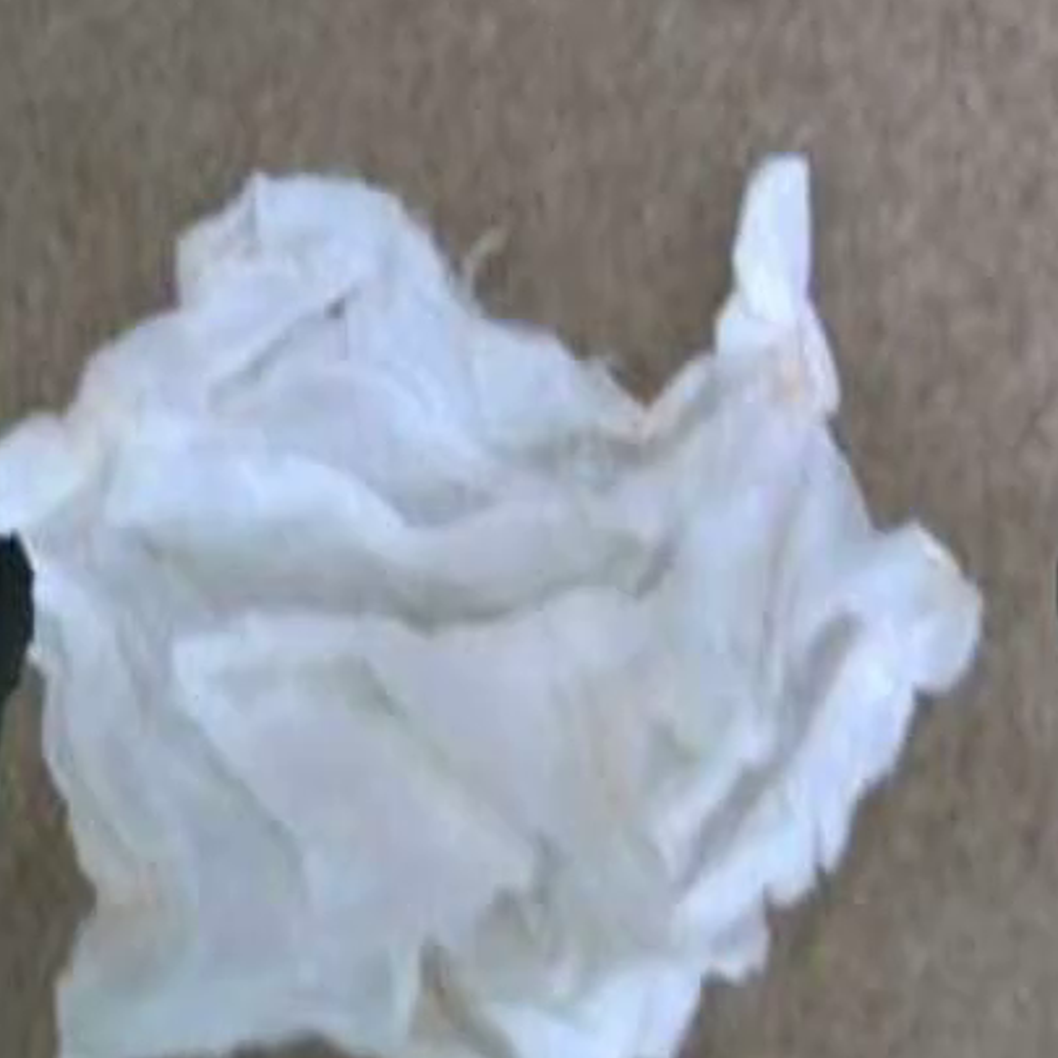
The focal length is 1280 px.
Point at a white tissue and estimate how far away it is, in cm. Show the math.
Position in the image: (471, 672)
Endpoints: (74, 402), (839, 853)
Size in pixels = √((839 - 74)² + (853 - 402)²) = 888 px
Real size ≈ 9.5 cm
Depth = focal length · real size / size in pixels = 1280 · 9.5 / 888 = 13.7 cm
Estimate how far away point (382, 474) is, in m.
0.146
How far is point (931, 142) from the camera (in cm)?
16.8
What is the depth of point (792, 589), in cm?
14.6
